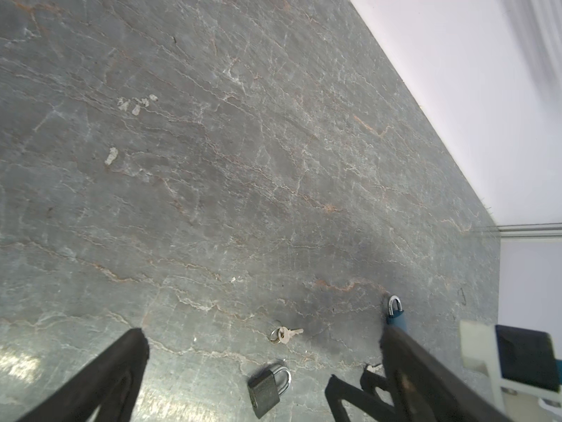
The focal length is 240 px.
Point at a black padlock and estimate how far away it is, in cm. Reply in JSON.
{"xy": [265, 391], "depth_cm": 25.0}
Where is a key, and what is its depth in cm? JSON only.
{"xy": [286, 333], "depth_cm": 28.4}
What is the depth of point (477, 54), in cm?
45.9
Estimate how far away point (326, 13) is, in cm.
39.8
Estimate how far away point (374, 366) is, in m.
0.357
